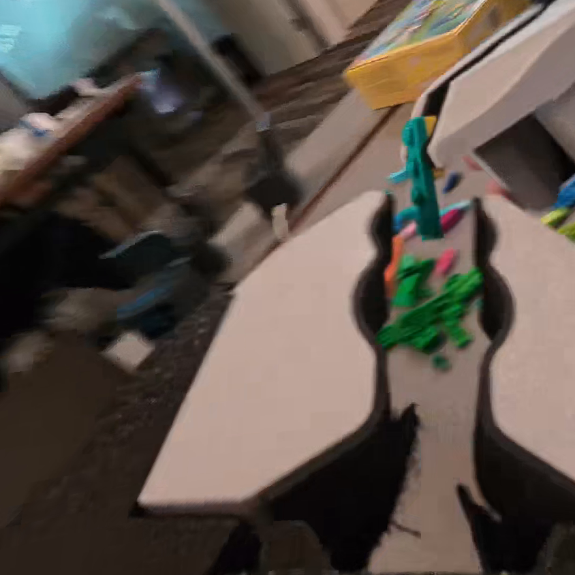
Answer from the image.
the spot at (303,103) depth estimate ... 389.4cm
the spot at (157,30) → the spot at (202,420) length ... 444.7cm
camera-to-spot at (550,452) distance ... 6.4cm
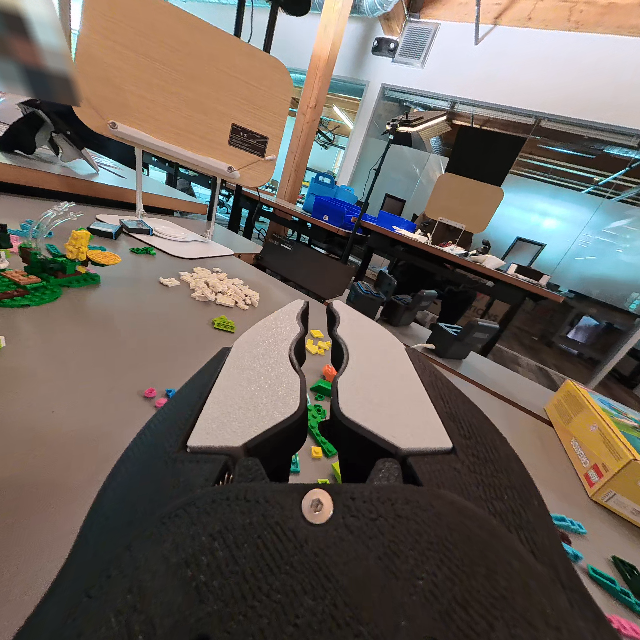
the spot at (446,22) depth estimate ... 296.7cm
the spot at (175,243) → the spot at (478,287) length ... 151.3cm
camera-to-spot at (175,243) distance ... 52.7cm
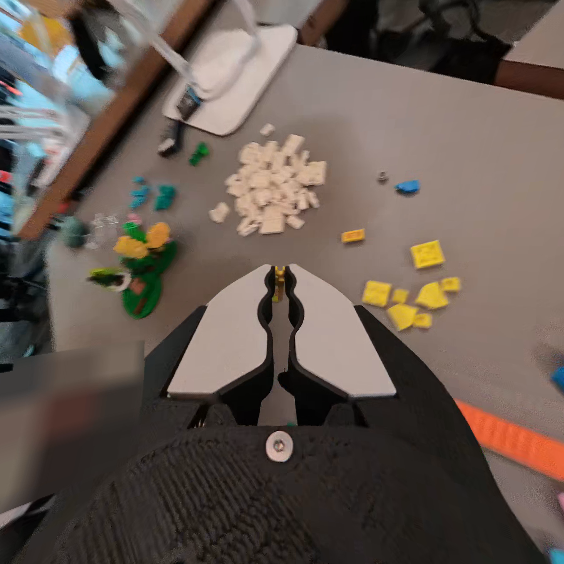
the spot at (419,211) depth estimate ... 17.8cm
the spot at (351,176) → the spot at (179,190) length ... 24.9cm
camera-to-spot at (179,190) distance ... 34.2cm
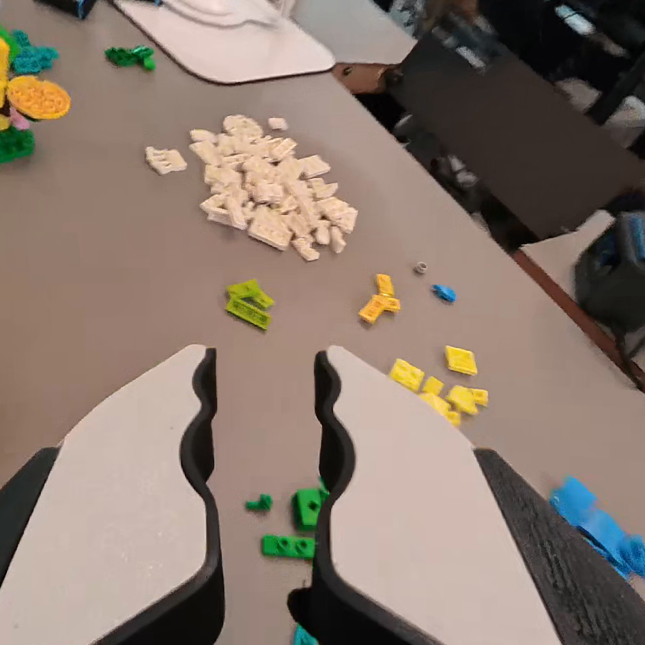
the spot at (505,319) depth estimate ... 38.4cm
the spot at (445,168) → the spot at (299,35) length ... 20.4cm
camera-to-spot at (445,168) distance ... 64.0cm
